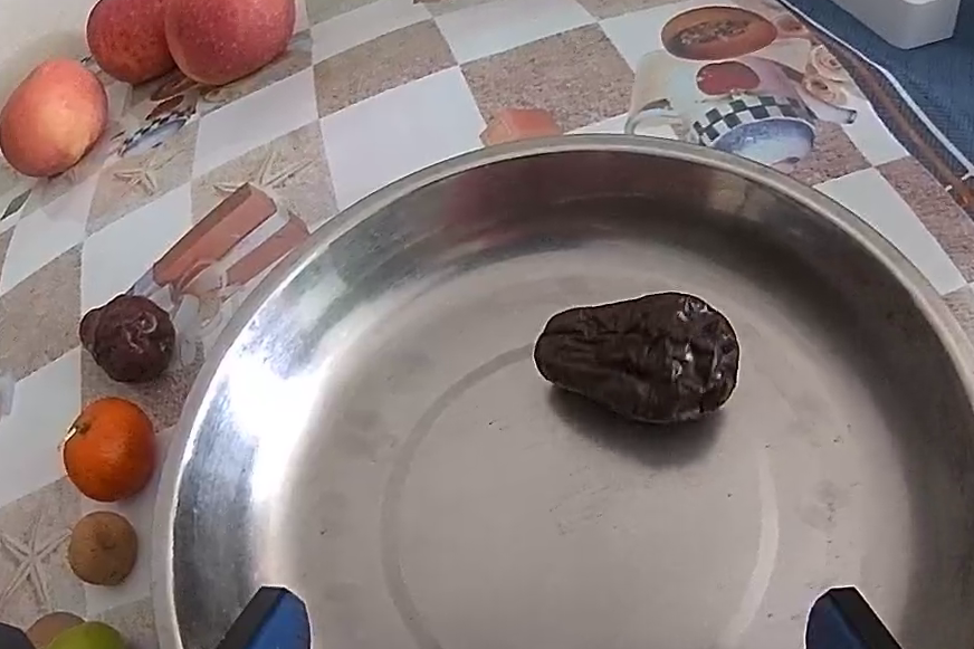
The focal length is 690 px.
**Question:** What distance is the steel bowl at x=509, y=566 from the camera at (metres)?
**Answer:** around 0.186 m

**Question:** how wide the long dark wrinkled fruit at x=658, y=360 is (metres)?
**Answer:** around 0.033 m

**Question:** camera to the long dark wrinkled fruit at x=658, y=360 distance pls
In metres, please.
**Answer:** around 0.176 m

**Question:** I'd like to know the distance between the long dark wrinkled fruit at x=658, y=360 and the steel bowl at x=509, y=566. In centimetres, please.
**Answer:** around 6.9 cm

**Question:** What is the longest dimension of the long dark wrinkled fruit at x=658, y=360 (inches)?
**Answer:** around 2.1 in

